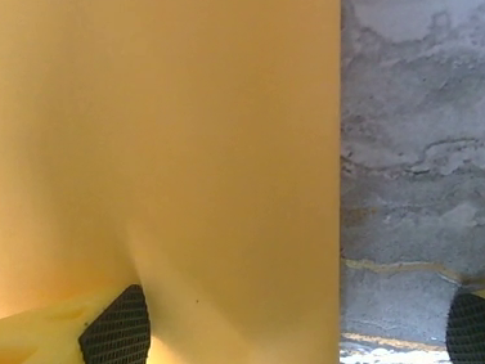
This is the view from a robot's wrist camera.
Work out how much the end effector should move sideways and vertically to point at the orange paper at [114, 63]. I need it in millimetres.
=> 28 mm to the left; 47 mm up.
